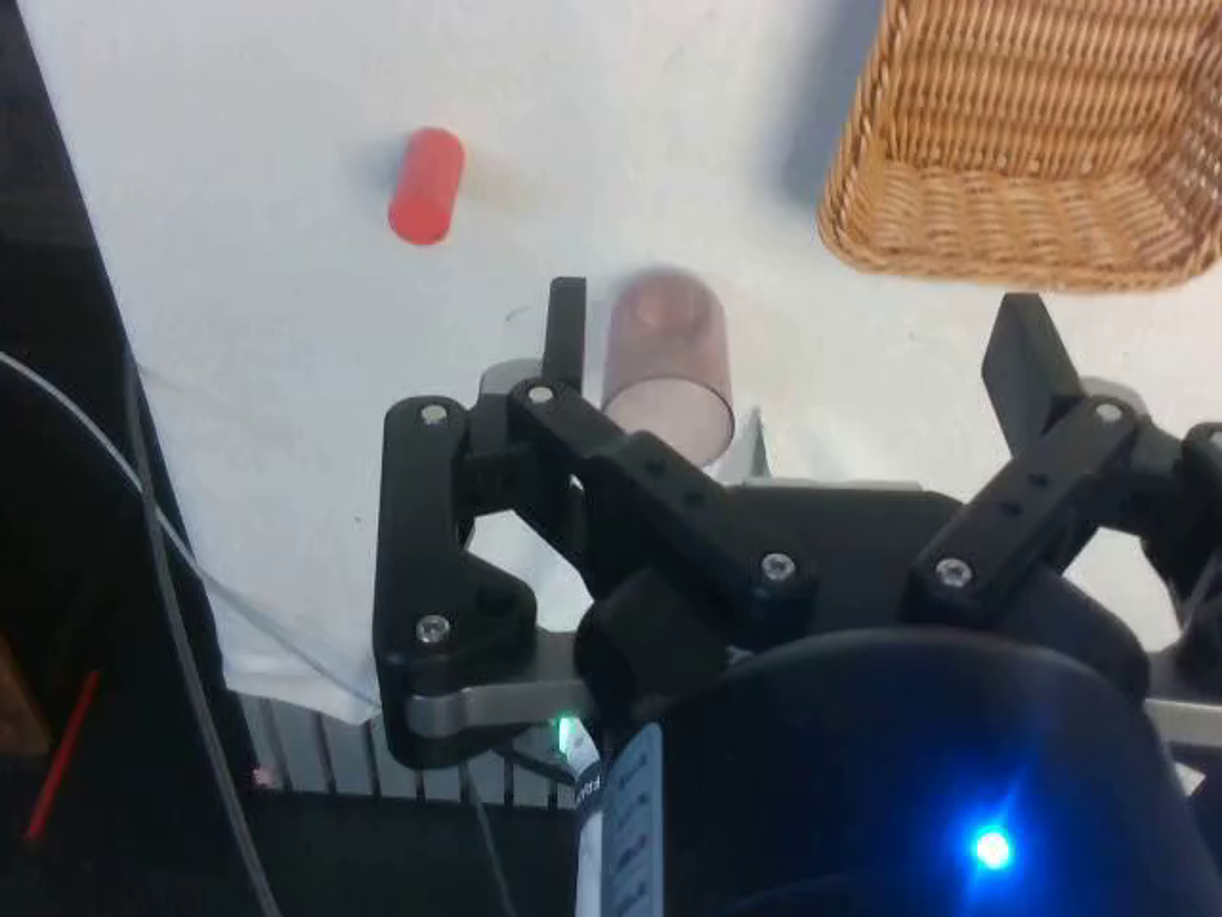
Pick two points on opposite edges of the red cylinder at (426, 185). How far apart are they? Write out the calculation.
Real span ≈ 2.7 cm
Edge pixels: (398, 179), (456, 192)
Span in the image = √((456 - 398)² + (192 - 179)²) = 59 px
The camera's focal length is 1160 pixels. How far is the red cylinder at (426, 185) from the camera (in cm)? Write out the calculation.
Distance from the camera = focal length · real span / span in the image = 1160 · 2.7 / 59 = 53.1 cm
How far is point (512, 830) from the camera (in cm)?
106.8
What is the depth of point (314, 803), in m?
1.066
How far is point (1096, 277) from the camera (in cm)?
54.9
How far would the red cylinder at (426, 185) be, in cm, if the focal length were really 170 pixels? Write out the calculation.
Distance from the camera = focal length · real span / span in the image = 170 · 2.7 / 59 = 7.8 cm
